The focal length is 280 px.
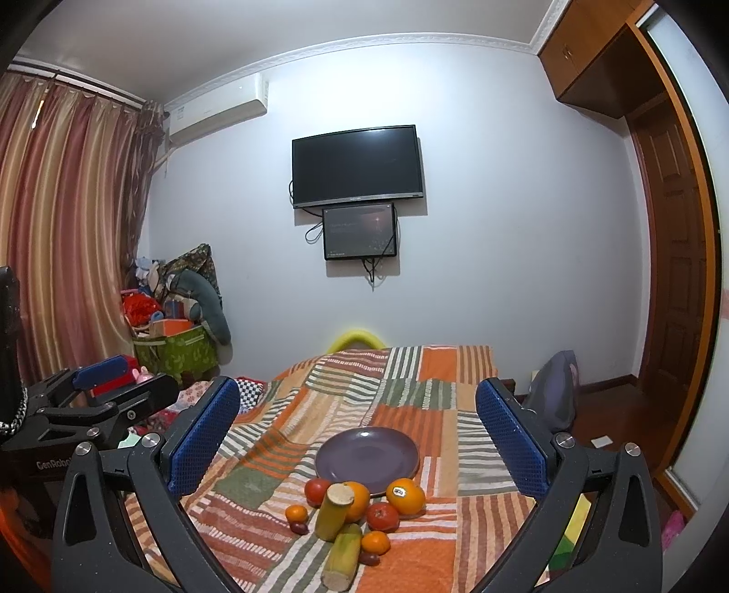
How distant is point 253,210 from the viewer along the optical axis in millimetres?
1637

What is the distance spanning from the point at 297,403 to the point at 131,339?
1489mm

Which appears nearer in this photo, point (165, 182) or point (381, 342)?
point (381, 342)

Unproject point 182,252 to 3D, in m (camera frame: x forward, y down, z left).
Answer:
(1.770, -0.367, 1.279)

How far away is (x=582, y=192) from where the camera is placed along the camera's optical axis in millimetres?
1261

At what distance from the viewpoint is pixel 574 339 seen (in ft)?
4.62

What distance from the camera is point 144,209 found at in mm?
1713

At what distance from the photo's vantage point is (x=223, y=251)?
1708mm

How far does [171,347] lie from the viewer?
1.35 metres

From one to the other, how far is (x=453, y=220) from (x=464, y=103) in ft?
2.59

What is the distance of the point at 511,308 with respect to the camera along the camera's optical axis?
4.785 ft

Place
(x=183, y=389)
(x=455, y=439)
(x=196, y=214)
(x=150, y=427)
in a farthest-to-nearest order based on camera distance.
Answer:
(x=196, y=214) → (x=183, y=389) → (x=150, y=427) → (x=455, y=439)

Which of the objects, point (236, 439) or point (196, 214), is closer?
point (236, 439)

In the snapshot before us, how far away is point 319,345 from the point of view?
168.3 centimetres

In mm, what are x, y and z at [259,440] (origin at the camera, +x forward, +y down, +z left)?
(512, 286, 202)

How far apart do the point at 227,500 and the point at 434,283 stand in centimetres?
140.6

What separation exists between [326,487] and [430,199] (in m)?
1.46
